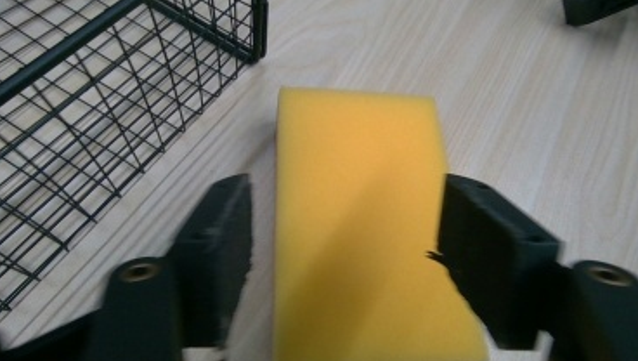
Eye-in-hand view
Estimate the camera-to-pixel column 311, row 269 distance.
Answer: 12.8 centimeters
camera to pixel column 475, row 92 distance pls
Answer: 21.4 centimeters
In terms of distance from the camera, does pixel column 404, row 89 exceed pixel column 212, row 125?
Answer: yes
